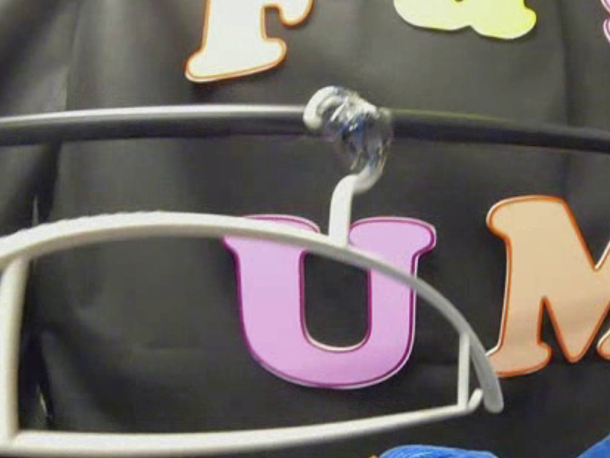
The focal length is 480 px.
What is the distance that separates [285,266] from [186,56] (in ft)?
1.34

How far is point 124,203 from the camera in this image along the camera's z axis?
0.68 meters

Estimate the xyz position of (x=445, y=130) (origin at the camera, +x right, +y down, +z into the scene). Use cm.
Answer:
(7.7, -6.4, 25.2)

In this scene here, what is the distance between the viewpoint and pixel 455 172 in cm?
62.6

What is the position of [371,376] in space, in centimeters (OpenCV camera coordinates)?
(9.1, 24.2, 64.9)

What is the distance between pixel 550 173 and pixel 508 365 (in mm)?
326

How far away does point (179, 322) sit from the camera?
66.7 centimetres

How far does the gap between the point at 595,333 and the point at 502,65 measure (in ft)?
1.60

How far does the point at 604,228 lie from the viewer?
0.60 meters

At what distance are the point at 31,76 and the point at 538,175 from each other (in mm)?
800

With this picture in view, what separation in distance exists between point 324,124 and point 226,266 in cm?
46.5

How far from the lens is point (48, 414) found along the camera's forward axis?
0.67 metres

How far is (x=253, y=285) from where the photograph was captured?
66.0cm

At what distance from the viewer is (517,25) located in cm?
61.7

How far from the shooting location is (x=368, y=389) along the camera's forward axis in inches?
25.85

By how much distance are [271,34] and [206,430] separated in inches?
27.31

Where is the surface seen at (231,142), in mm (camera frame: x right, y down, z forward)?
(-110, -141, 670)

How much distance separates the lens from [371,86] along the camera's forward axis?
0.65m
